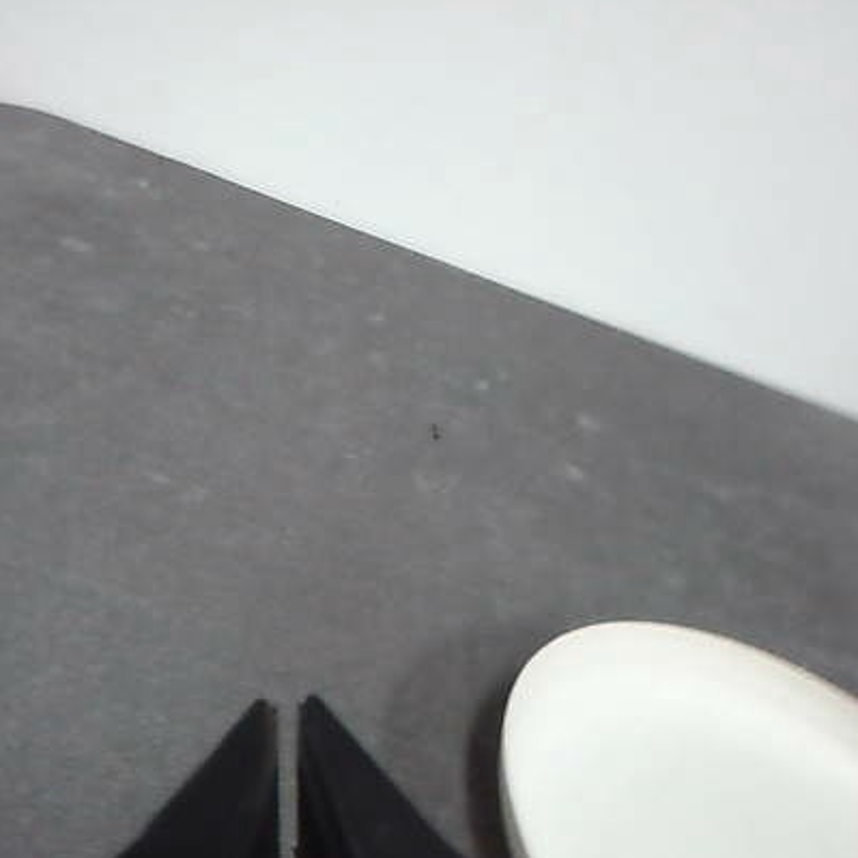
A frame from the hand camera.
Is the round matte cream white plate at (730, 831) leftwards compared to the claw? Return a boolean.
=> false
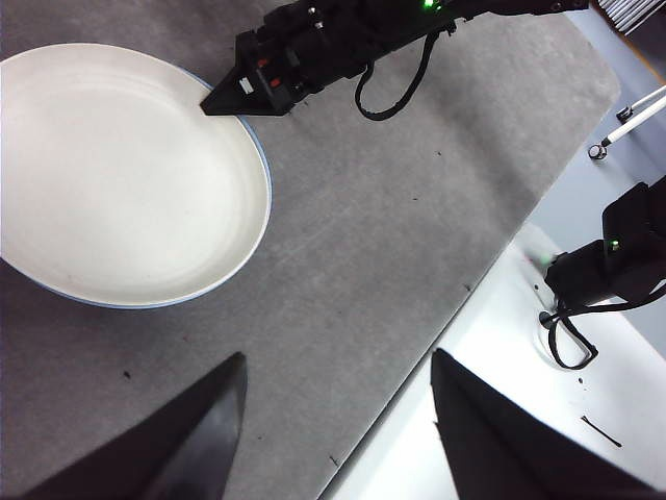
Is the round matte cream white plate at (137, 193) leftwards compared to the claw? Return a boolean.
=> true
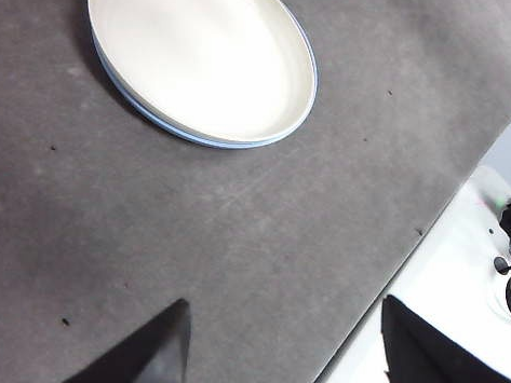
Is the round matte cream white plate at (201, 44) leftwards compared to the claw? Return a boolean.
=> true
